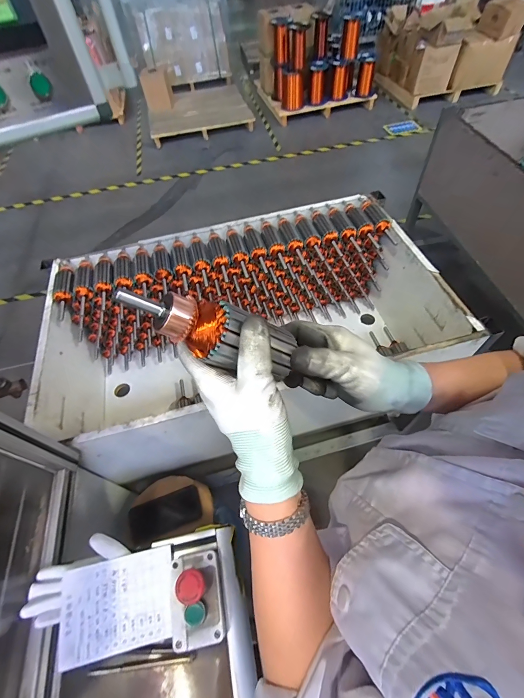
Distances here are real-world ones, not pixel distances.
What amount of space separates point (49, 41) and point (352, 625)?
31.00 inches

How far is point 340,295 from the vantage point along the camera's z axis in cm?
109.3

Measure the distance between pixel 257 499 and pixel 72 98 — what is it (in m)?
0.68

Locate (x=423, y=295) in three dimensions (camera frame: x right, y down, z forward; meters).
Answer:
(0.447, -0.150, 0.875)

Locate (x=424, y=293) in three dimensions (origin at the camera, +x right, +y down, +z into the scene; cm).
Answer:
(44.5, -15.4, 86.9)

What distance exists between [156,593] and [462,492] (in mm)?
453

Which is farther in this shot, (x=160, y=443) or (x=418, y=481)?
(x=160, y=443)

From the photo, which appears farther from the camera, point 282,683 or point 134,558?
point 134,558

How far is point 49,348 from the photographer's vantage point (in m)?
0.77

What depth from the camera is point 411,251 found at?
0.87m

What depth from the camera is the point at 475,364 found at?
0.33 meters

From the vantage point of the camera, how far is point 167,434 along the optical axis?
66.7 cm

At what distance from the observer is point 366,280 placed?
3.600ft

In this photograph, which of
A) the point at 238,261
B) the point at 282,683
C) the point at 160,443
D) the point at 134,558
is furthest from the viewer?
the point at 238,261

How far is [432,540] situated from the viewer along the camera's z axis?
0.22 metres

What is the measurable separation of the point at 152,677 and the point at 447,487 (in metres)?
0.48

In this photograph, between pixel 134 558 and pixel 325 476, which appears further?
pixel 325 476

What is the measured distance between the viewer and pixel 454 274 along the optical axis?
6.151 feet

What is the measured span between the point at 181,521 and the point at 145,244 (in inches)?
38.65

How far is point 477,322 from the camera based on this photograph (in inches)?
28.22

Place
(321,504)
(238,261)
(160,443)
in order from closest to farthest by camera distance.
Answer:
1. (160,443)
2. (238,261)
3. (321,504)

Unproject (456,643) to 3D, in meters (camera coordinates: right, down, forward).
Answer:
(0.100, 0.152, 0.163)

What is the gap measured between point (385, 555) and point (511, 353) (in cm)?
26.5
